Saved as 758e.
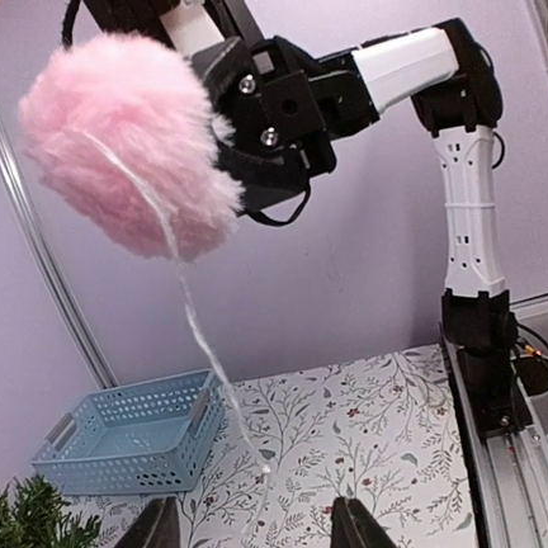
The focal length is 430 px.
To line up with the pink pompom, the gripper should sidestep left.
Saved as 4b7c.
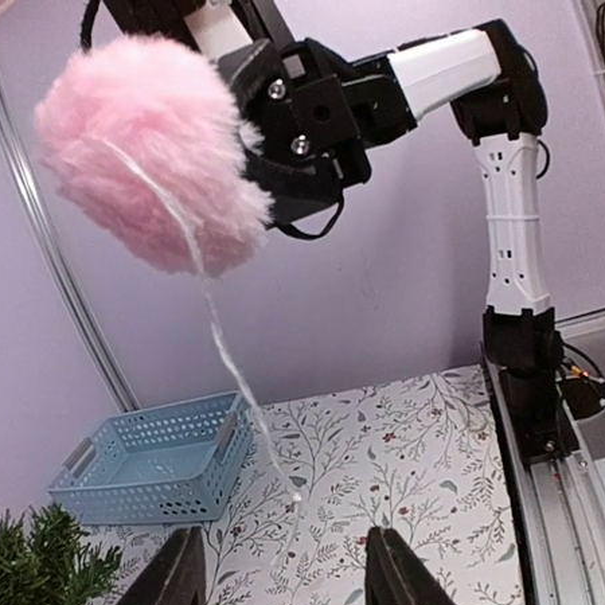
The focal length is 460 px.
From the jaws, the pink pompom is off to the left as seen in the photo.
